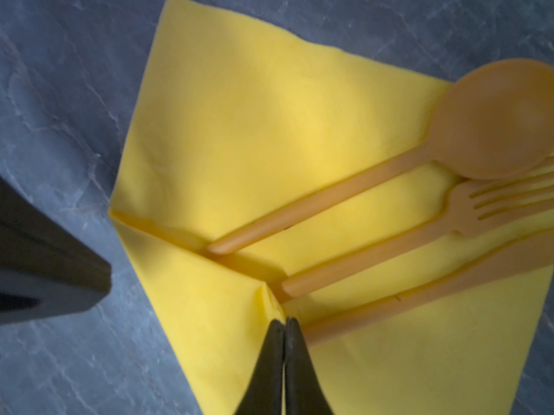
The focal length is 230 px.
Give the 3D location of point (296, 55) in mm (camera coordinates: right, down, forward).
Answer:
(9, -65, 104)

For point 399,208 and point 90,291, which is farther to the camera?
point 399,208

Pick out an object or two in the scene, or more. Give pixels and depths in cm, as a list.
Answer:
- spoon (500, 118): 9.0 cm
- yellow paper napkin (270, 137): 10.5 cm
- fork (467, 212): 9.7 cm

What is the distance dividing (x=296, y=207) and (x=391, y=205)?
0.042 m

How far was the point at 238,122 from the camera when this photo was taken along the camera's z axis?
105 mm

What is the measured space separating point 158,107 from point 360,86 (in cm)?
9.3

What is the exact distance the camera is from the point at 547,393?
4.09 inches

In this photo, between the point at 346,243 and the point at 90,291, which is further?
the point at 346,243

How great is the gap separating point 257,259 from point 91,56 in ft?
0.399

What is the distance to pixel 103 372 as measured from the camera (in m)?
0.122

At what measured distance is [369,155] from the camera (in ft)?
0.331

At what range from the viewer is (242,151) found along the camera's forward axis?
10.6 centimetres

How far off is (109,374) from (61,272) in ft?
0.279

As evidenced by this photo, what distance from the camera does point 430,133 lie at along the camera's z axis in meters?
0.096

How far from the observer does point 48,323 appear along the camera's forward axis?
12.3 centimetres

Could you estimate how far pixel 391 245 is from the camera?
102mm

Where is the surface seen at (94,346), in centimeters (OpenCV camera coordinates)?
(-9.1, 6.5, 12.1)
